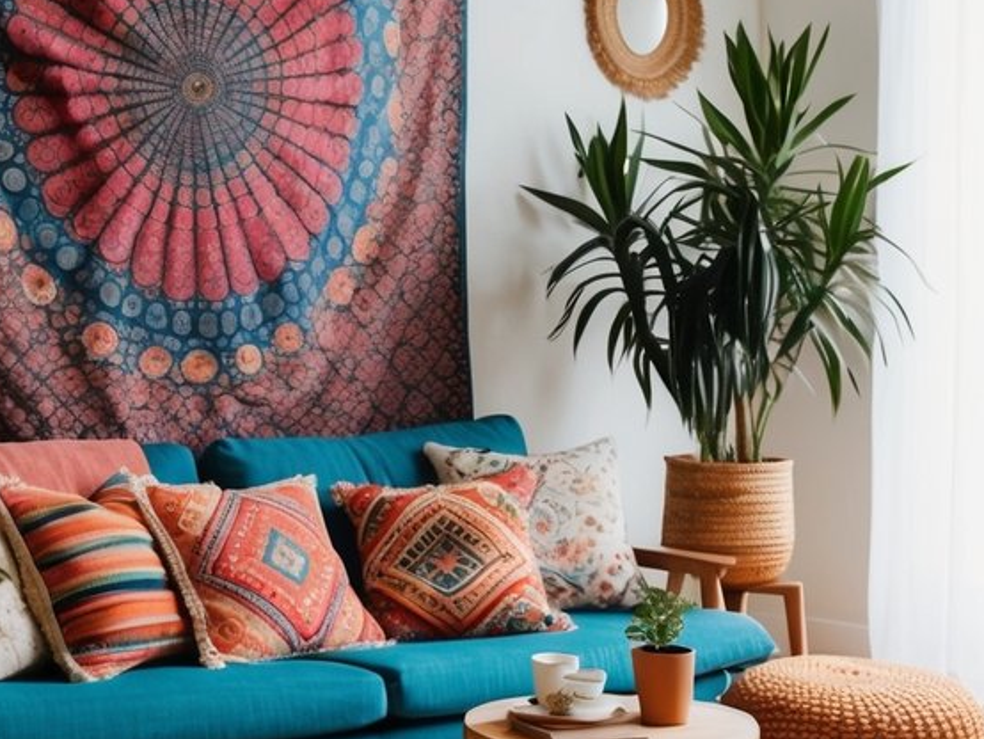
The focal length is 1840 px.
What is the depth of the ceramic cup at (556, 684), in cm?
325.8
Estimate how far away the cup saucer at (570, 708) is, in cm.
320.0
